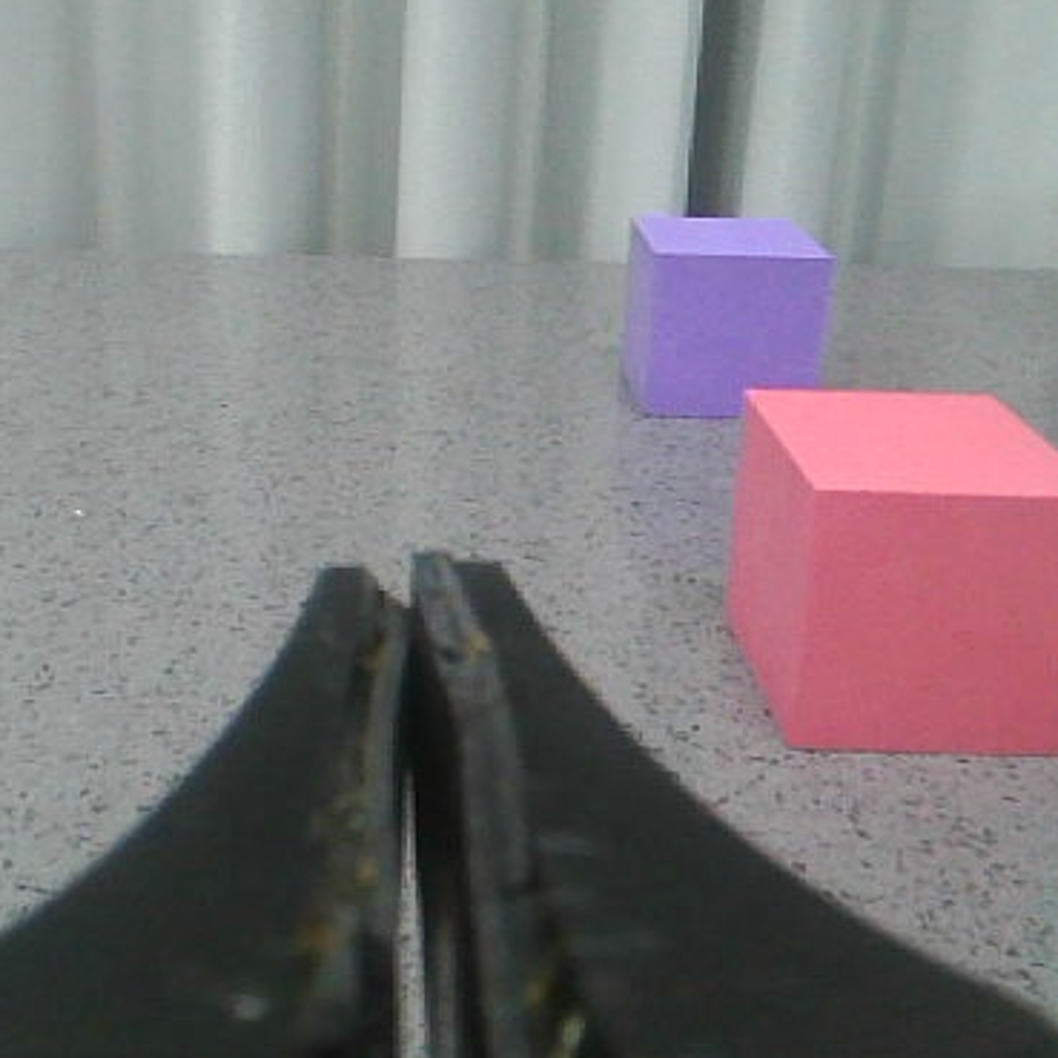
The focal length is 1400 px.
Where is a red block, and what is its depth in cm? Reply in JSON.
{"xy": [913, 531], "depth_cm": 28.3}
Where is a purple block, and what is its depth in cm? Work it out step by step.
Pixel: (729, 293)
Edges: (627, 314), (827, 320)
Size in the image = sqrt((827 - 627)**2 + (320 - 314)**2) = 200 px
Real size ~ 6.9 cm
Depth = focal length * real size / size in the image = 1400 * 6.9 / 200 = 48.3 cm
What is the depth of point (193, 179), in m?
0.707
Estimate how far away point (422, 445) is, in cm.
45.8
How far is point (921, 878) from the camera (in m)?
0.260
